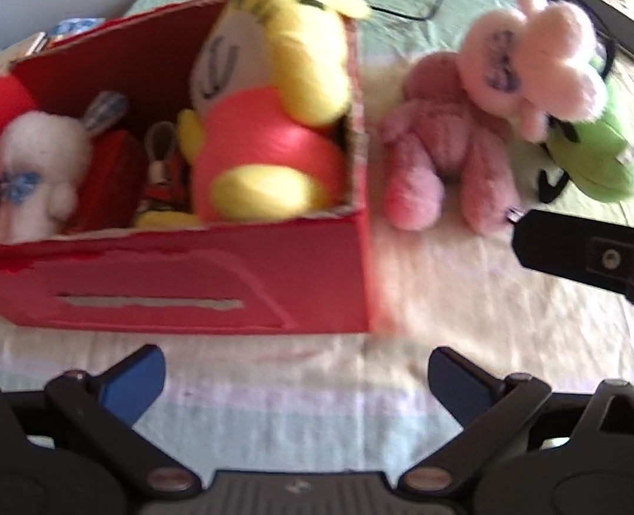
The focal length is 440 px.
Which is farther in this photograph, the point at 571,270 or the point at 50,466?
the point at 571,270

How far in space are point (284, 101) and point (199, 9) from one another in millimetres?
143

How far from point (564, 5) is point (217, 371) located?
0.985 feet

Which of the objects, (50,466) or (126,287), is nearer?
(50,466)

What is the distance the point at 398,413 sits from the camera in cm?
24.1

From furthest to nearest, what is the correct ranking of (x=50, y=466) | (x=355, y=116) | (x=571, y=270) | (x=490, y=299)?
1. (x=490, y=299)
2. (x=355, y=116)
3. (x=571, y=270)
4. (x=50, y=466)

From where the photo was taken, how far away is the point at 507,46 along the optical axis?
0.231m

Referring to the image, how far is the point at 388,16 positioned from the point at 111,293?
1.299 feet

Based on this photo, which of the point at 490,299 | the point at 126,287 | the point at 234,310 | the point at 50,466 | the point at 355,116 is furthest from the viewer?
the point at 490,299

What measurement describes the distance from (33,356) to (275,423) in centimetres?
20.3

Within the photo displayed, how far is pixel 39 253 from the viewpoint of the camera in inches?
7.23

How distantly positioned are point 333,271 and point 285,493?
0.457 ft

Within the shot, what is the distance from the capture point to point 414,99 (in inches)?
12.35

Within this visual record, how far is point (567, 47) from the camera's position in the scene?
0.618ft

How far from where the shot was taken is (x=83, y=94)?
31.9 centimetres

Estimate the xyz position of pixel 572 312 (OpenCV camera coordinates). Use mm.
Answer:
(166, 36, 250)

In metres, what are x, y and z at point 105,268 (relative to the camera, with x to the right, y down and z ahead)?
(-0.101, 0.006, 0.194)

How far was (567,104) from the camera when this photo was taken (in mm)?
203

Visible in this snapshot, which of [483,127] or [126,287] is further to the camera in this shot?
[483,127]

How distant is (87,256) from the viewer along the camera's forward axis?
0.183 metres

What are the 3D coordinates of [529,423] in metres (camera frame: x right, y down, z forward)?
(0.043, 0.034, 0.077)

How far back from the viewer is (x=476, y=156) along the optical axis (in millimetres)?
276
